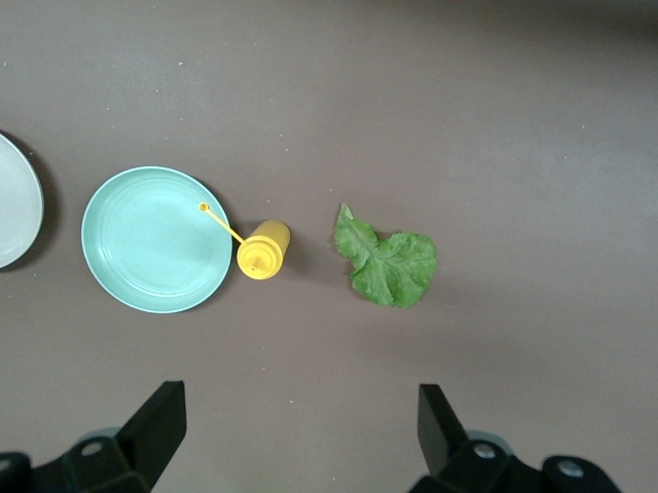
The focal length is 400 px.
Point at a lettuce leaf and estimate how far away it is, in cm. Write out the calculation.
Location: (394, 267)
Edge pixels: (336, 244), (430, 281)
Size in the image = √((430 - 336)² + (281 - 244)²) = 101 px
Real size ≈ 14.3 cm
Distance = focal length × real size / size in the image = 400 × 14.3 / 101 = 56.6 cm
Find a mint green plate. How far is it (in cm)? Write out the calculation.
Location: (156, 252)
Edge pixels: (156, 166), (156, 312)
Size in the image = 312 - 166 = 146 px
Real size ≈ 19.9 cm
Distance = focal length × real size / size in the image = 400 × 19.9 / 146 = 54.5 cm
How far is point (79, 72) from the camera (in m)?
0.509
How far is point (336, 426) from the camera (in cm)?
61.5
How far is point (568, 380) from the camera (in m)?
0.611
